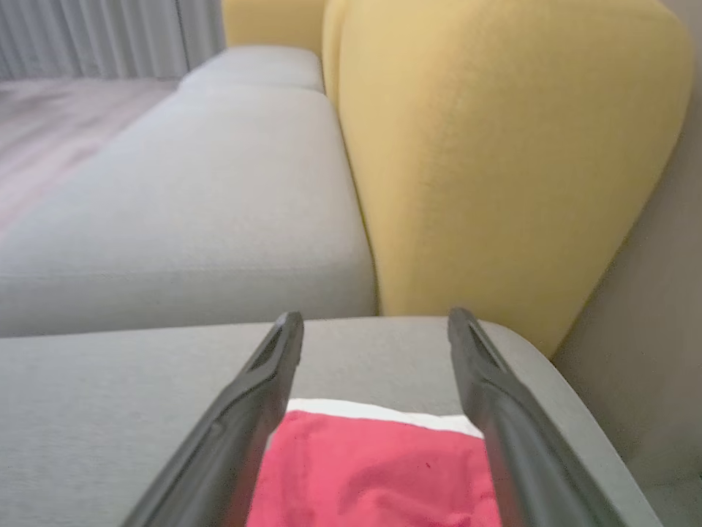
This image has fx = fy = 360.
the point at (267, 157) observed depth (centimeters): 76
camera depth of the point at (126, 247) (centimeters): 51
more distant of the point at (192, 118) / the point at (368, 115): point at (192, 118)
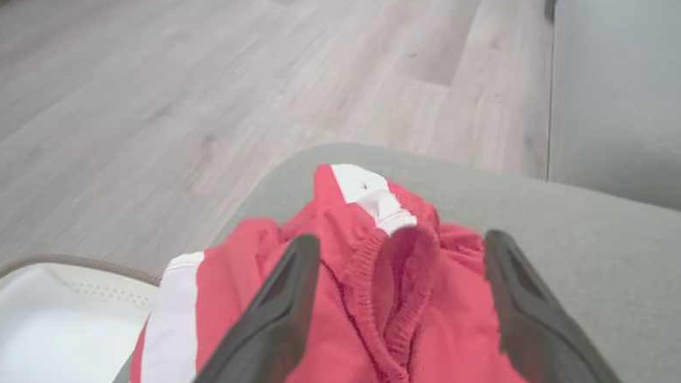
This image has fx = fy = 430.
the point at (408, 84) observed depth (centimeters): 122
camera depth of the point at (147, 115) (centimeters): 111
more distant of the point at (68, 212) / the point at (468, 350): point at (68, 212)
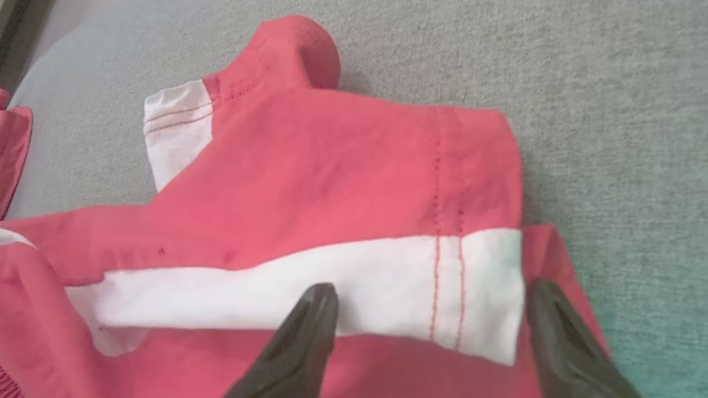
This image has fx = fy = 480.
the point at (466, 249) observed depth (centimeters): 9
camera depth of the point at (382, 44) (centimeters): 19
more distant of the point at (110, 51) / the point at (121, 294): point at (110, 51)
